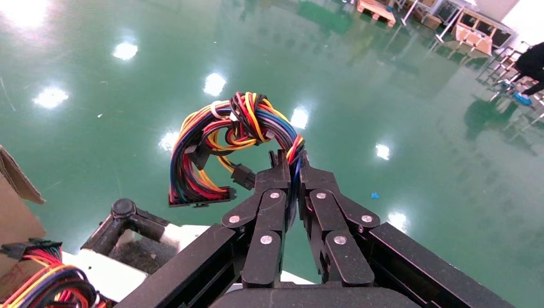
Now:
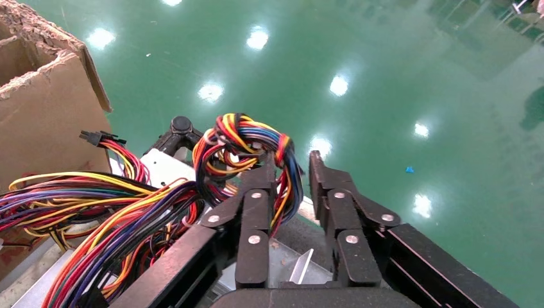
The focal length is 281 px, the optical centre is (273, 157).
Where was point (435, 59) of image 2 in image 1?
[381, 87]
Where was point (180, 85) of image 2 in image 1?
[136, 142]
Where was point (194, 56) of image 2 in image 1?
[148, 111]
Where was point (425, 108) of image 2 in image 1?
[379, 133]
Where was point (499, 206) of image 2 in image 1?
[462, 216]
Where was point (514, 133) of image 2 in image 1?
[461, 146]
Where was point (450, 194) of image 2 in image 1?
[416, 213]
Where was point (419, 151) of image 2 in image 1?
[381, 174]
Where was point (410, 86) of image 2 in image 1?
[362, 115]
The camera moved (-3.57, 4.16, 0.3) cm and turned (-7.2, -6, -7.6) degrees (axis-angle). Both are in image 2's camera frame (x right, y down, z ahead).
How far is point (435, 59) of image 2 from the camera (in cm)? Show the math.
Same point in image 1: (381, 87)
Lens distortion: small
Corrected for the turn = (381, 87) rotated by (7.2, 6, 7.6) degrees = (433, 62)
Disparity in y = 62 − 59 = 3 px, too small to triangulate
Depth by eye ≈ 306.9 cm
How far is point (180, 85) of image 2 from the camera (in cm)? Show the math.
Same point in image 1: (136, 142)
Lens distortion: small
Corrected for the turn = (136, 142) rotated by (7.2, 6, 7.6) degrees = (174, 92)
Disparity in y = 92 − 85 = 7 px, too small to triangulate
Depth by eye ≈ 159.2 cm
